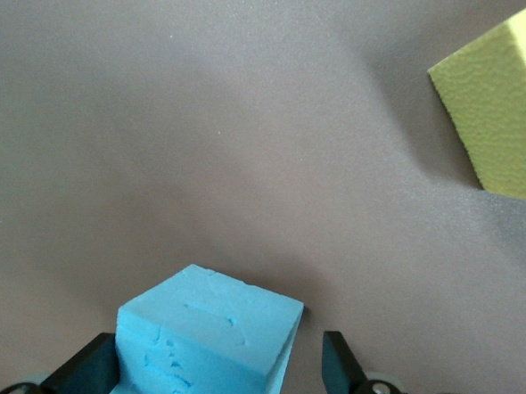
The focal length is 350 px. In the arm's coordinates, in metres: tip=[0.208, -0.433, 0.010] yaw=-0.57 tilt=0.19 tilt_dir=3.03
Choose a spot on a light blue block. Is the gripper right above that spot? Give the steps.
Light blue block: at (205, 357)
Where the gripper would land: (221, 348)
Offset right in the image ≈ 0.004 m
Offset up in the image ≈ 0.019 m, ignoring height (the point only appears below the landing spot because of the viewpoint)
Image right, in the arm's axes = (cos(yaw), sin(yaw)) = (cos(-0.57), sin(-0.57)) = (0.842, -0.540)
Image up, in the arm's axes = (-sin(yaw), cos(yaw)) = (0.540, 0.842)
Move = offset right · image right + offset up · image up = 0.004 · (0.842, -0.540) + 0.019 · (0.540, 0.842) = (0.014, 0.014) m
Target = tip + move = (0.208, -0.433) + (0.014, 0.014) = (0.222, -0.419) m
Length of the move = √(0.014² + 0.014²) = 0.01980 m
Lined up (within 0.02 m)? 0.01980 < 0.02, so yes
